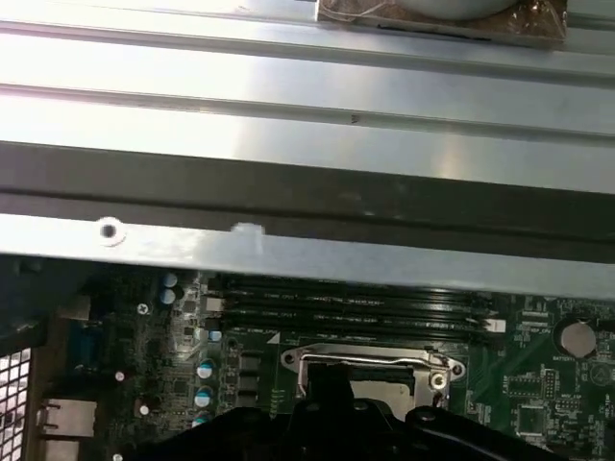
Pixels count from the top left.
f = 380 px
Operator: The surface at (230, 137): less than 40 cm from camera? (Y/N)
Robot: Y
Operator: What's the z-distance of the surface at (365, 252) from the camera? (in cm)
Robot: Somewhere near 6.4 cm.
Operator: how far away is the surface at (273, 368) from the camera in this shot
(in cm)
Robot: It's roughly 20.9 cm from the lens.
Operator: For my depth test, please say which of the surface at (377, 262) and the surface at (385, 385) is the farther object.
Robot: That's the surface at (385, 385).
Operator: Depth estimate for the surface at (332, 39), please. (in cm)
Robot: Roughly 24.4 cm from the viewpoint.
